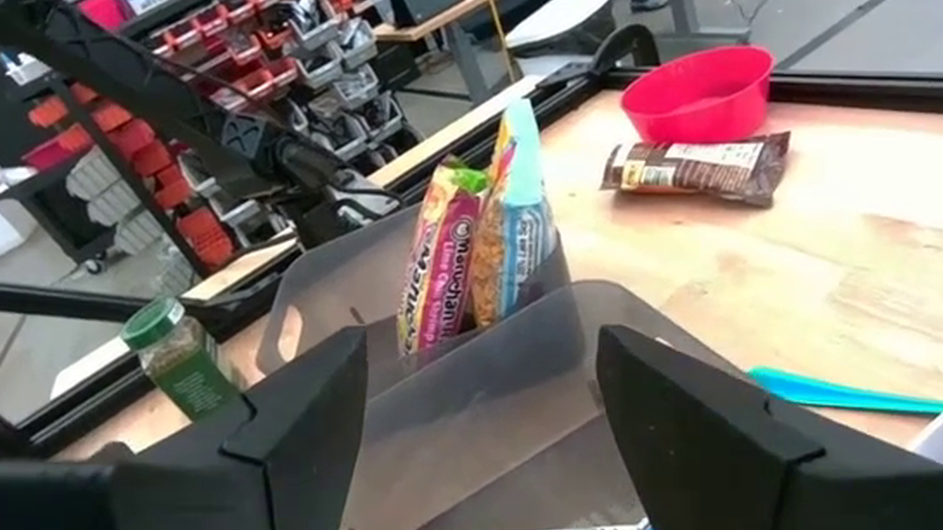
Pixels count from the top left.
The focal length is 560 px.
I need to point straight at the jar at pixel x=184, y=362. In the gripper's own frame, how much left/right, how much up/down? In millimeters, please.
Left by 186 millimeters, down by 161 millimeters
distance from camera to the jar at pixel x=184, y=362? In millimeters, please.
403 millimeters
